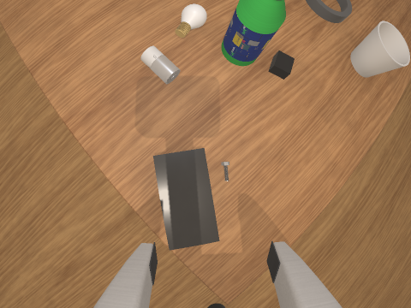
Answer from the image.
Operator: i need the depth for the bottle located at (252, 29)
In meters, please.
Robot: 0.249 m.
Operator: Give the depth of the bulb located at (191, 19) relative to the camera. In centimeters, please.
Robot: 30.5 cm.
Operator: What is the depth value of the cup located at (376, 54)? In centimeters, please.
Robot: 30.7 cm.
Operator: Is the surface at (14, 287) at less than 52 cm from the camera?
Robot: No.
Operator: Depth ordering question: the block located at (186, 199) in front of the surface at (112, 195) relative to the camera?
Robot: Yes.
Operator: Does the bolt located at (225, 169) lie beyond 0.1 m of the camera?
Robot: Yes.
